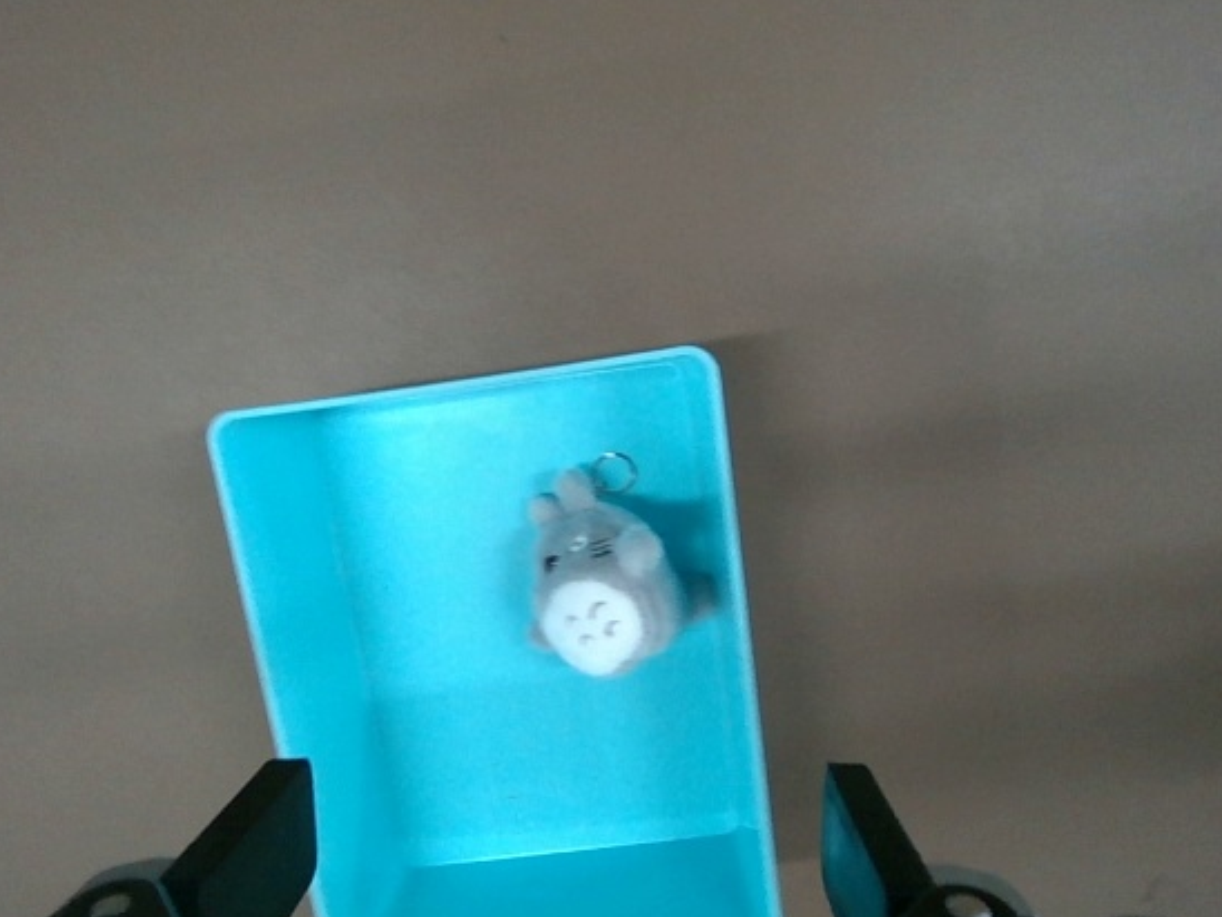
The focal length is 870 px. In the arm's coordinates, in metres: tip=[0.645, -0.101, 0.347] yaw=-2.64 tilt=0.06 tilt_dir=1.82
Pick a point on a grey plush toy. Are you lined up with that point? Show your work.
Grey plush toy: at (612, 605)
Where the gripper would land: (612, 519)
Gap right in the image: about 0.000 m
Gap up in the image: about -0.040 m
Image right, in the arm's axes = (cos(yaw), sin(yaw)) = (cos(-2.64), sin(-2.64)) = (-0.877, -0.481)
Image up, in the arm's axes = (-sin(yaw), cos(yaw)) = (0.481, -0.877)
Move = gap right * image right + gap up * image up = 0.000 * (-0.877, -0.481) + (-0.040) * (0.481, -0.877) = (-0.019, 0.035) m
Target = tip + move = (0.645, -0.101) + (-0.019, 0.035) = (0.626, -0.066) m
Distance to move = sqrt((-0.019)^2 + 0.035^2) = 0.040 m
Lined up (within 0.02 m)? 0.040 >= 0.02, so no
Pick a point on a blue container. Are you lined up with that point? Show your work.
Blue container: at (534, 822)
Where the gripper would land: (612, 519)
Gap right in the image: about -0.057 m
Gap up in the image: about -0.205 m
Image right, in the arm's axes = (cos(yaw), sin(yaw)) = (cos(-2.64), sin(-2.64)) = (-0.877, -0.481)
Image up, in the arm's axes = (-sin(yaw), cos(yaw)) = (0.481, -0.877)
Move = gap right * image right + gap up * image up = -0.057 * (-0.877, -0.481) + (-0.205) * (0.481, -0.877) = (-0.049, 0.207) m
Target = tip + move = (0.645, -0.101) + (-0.049, 0.207) = (0.596, 0.106) m
Distance to move = sqrt((-0.049)^2 + 0.207^2) = 0.213 m
Lined up (within 0.02 m)? 0.213 >= 0.02, so no
